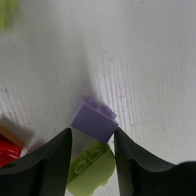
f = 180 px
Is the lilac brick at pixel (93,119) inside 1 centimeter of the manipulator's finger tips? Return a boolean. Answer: False
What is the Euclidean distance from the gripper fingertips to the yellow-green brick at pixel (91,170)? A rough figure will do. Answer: The gap between the jaw tips and the yellow-green brick at pixel (91,170) is about 3 centimeters.
